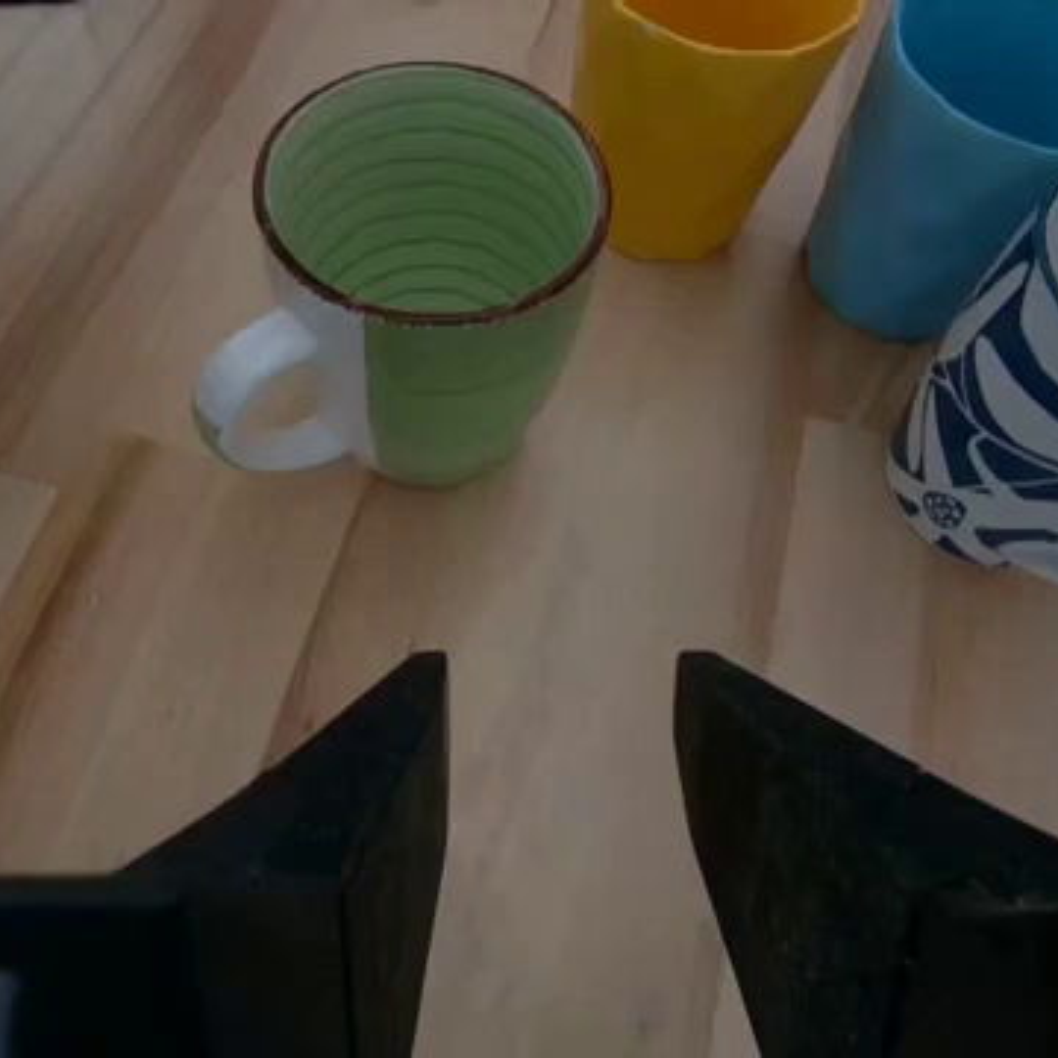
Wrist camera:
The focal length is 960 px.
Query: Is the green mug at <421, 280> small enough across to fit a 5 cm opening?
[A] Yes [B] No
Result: [B]
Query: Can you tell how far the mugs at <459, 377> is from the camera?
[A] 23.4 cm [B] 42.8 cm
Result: [A]
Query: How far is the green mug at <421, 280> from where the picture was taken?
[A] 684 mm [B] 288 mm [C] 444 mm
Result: [B]
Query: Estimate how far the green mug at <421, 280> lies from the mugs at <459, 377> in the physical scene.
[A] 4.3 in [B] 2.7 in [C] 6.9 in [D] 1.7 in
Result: [B]
